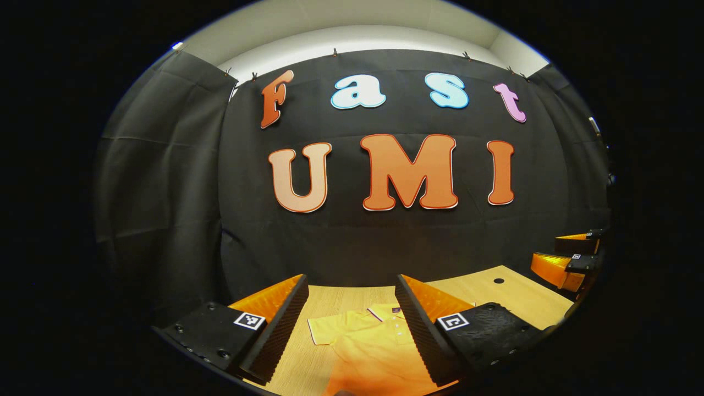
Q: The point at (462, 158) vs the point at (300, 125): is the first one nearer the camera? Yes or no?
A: Yes.
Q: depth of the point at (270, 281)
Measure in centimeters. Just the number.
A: 73.4
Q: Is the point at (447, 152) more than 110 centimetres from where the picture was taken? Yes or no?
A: No.
